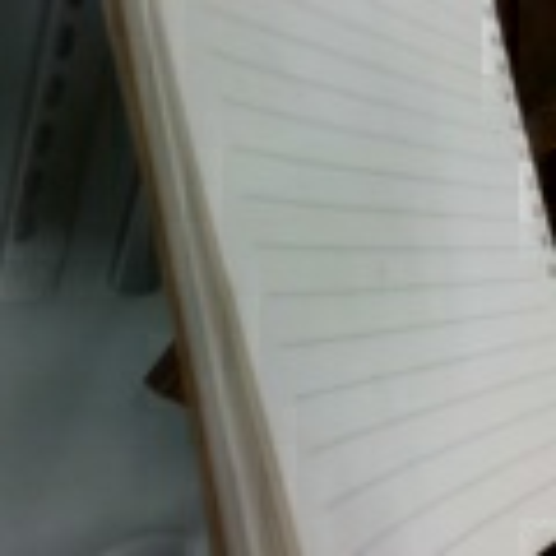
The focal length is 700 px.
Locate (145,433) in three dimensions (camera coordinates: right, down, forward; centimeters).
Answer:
(-7.4, 6.4, 33.7)

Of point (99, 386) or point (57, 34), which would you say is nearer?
point (57, 34)

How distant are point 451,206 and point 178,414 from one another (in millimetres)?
223

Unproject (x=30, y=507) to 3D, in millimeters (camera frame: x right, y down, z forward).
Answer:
(-116, 89, 304)

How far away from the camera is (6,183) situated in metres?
0.228

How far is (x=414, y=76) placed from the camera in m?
0.162

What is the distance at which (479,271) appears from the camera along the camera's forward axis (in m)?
0.163

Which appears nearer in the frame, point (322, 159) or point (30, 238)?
point (322, 159)

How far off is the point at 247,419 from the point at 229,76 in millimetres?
56

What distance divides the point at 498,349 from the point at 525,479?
0.093ft

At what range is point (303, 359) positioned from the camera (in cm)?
10.9

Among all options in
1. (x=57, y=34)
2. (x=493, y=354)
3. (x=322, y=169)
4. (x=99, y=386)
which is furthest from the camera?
(x=99, y=386)

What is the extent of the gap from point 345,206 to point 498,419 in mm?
58

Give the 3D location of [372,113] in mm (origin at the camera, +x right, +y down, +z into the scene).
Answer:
(15, -38, 145)

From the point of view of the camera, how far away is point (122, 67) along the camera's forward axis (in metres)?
0.112

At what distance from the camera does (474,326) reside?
0.153 m

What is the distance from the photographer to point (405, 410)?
0.412ft

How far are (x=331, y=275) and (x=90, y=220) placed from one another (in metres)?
0.158

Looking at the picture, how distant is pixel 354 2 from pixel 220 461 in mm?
102

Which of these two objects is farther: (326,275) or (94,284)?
(94,284)

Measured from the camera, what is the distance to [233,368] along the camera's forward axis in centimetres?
9.9

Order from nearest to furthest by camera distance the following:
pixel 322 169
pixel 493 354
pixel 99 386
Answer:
pixel 322 169 < pixel 493 354 < pixel 99 386

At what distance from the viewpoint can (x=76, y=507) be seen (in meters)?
0.326
